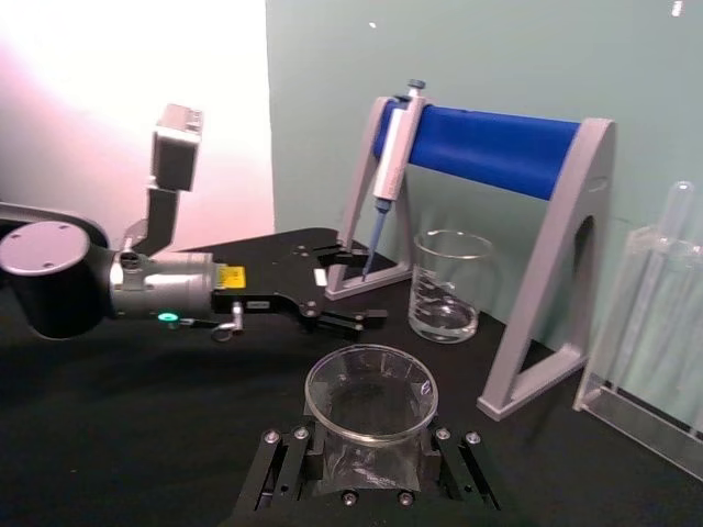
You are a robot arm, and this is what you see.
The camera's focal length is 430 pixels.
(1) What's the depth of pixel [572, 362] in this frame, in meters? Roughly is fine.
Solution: 0.47 meters
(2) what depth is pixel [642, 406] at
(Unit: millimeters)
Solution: 434 millimeters
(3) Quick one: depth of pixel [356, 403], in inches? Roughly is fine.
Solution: 7 inches
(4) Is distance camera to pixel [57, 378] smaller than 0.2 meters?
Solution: nope
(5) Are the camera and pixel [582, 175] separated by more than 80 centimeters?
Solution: nope
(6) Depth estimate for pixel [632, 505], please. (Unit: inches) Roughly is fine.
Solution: 13 inches
